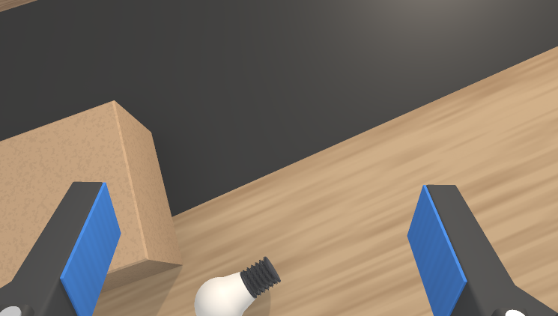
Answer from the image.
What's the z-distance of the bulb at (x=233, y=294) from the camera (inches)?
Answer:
7.4 inches
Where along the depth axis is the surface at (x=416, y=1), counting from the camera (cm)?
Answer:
24.2 centimeters
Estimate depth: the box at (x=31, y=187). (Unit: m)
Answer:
0.185 meters
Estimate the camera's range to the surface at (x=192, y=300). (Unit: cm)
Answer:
20.8 centimeters
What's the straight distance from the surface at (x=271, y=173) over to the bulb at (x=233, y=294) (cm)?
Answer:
6.4 centimeters
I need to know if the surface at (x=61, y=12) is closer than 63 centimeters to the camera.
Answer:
yes
